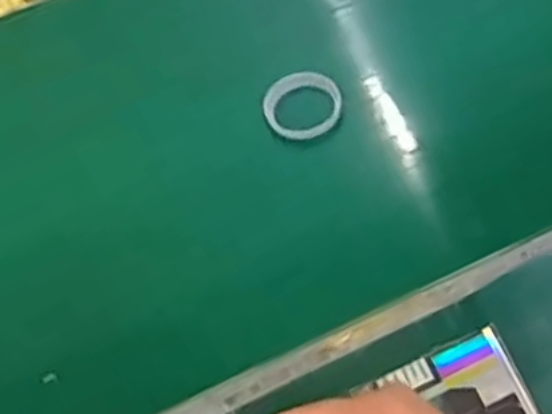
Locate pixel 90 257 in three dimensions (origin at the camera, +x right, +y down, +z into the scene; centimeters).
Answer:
(-14.3, 4.2, 74.3)

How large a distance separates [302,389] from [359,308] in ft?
0.742

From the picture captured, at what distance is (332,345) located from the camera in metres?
0.571

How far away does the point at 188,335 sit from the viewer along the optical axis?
0.750m

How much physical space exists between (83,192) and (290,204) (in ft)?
0.547

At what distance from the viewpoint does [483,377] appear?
52.6 cm

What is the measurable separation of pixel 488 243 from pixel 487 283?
624mm

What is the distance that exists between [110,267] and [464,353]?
1.082 feet

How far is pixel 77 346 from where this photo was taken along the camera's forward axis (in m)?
0.725

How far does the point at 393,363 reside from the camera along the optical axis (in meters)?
0.548

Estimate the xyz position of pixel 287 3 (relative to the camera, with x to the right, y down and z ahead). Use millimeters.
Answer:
(13, -183, 774)

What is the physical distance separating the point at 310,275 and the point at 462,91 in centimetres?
43.3

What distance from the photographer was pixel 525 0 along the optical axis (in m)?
0.972

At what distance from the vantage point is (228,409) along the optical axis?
1.830 feet

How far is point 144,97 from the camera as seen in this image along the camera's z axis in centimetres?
76.2

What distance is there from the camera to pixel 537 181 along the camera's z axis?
1.087 metres

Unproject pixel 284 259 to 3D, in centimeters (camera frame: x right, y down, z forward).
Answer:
(1.1, 4.7, 76.9)
